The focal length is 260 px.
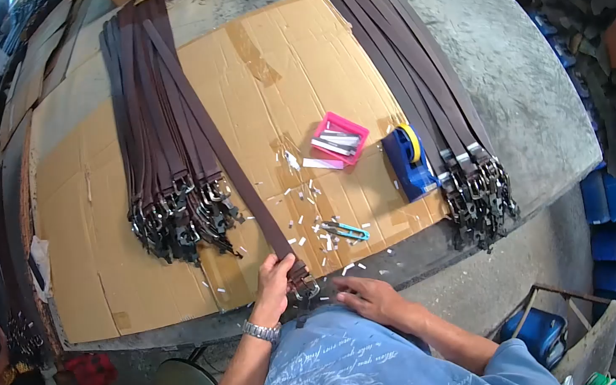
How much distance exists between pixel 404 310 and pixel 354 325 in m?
0.085

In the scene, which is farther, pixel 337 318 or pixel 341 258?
pixel 341 258

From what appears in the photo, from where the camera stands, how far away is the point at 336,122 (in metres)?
0.572

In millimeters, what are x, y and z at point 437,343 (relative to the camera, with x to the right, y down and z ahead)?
(204, 239, 322)

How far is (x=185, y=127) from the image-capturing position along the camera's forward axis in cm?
59.3

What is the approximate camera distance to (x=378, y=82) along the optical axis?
1.928 feet

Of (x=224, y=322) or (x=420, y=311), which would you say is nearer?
(x=420, y=311)

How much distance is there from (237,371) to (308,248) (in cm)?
29.4

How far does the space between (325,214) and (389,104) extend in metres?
0.302

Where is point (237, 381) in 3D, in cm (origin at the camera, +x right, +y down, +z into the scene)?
(-11.3, 30.1, 32.2)

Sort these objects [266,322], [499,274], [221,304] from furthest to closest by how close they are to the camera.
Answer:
1. [499,274]
2. [221,304]
3. [266,322]

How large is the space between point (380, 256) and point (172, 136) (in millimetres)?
577

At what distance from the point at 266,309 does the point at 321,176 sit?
30.1 centimetres

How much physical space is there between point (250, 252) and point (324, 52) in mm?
528

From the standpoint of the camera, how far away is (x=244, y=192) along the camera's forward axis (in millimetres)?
573

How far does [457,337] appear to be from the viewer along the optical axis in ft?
1.014

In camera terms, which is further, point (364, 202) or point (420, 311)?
point (364, 202)

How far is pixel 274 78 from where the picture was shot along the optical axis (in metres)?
0.610

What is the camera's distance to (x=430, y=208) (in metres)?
0.539

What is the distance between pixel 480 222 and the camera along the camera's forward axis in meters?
0.511

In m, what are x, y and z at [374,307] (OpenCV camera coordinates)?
(0.106, 0.185, 0.380)

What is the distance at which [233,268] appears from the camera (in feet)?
1.798

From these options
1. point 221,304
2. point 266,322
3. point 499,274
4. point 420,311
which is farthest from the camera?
point 499,274
